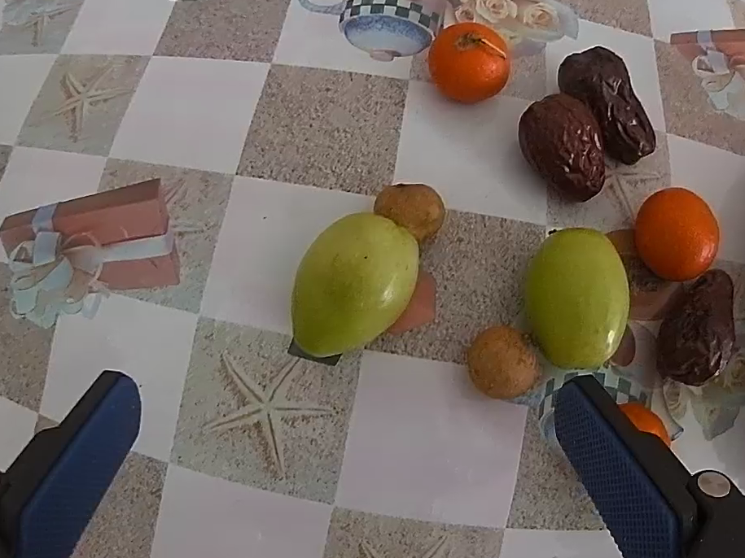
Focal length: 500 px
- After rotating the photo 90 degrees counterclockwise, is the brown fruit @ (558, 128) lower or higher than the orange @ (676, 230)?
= lower
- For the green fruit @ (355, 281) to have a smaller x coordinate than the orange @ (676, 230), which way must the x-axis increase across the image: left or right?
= right
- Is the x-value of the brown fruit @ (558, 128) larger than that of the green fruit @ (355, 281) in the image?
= yes
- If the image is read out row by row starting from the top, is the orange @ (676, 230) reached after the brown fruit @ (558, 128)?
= yes
